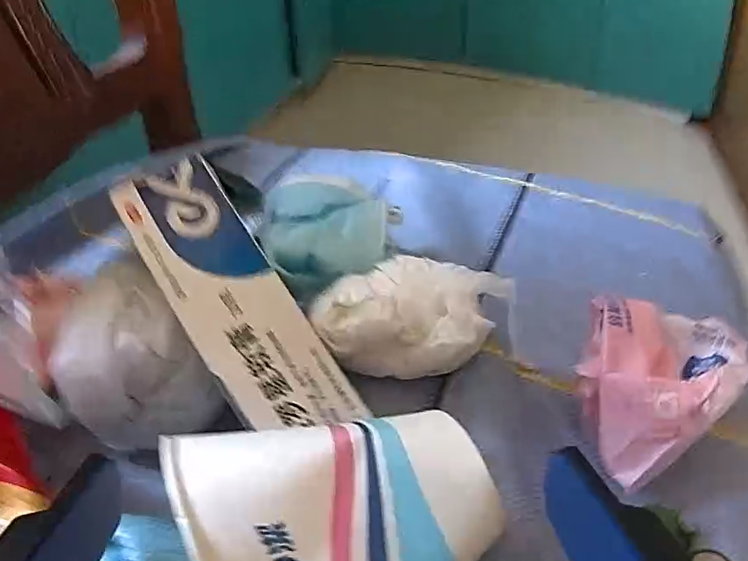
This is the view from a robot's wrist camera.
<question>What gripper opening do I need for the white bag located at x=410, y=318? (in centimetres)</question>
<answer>7 cm, roughly.</answer>
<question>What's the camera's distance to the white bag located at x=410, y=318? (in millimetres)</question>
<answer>About 208 mm.</answer>
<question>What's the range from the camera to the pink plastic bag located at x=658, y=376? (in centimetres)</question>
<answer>Depth: 15 cm.</answer>
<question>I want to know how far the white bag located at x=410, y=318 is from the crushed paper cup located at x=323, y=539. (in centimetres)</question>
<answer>Straight line: 10 cm.</answer>
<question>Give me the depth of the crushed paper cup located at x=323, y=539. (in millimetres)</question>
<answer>The crushed paper cup located at x=323, y=539 sits about 139 mm away.</answer>
